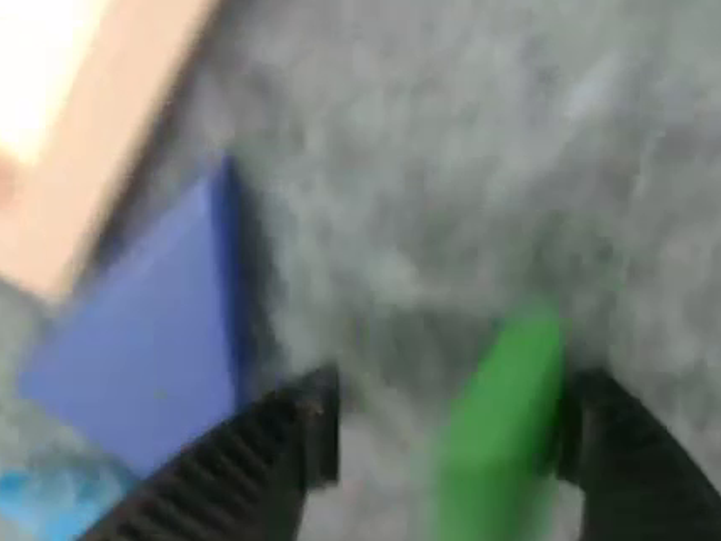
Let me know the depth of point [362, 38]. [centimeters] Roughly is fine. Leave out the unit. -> 9
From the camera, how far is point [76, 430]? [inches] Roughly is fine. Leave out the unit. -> 5
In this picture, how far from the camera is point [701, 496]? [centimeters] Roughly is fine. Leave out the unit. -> 9
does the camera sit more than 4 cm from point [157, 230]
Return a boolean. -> True
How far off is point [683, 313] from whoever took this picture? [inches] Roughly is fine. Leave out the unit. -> 4
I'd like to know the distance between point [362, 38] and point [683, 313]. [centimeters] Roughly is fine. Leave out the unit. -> 6
